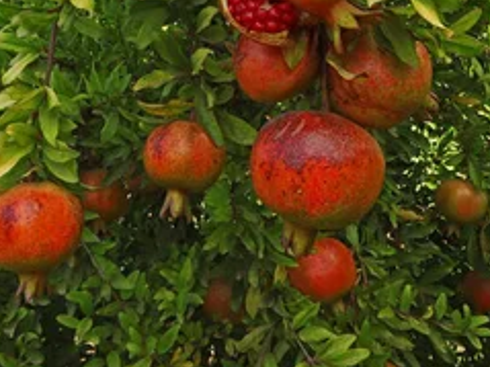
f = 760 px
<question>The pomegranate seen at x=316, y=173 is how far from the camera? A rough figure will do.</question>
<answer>506 millimetres.</answer>
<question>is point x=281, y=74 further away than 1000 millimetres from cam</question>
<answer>No.</answer>
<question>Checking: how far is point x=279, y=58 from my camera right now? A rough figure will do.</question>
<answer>533 millimetres.</answer>
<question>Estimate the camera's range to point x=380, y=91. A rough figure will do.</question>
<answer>510 millimetres.</answer>
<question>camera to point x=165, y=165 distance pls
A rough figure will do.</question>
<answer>672 millimetres.</answer>
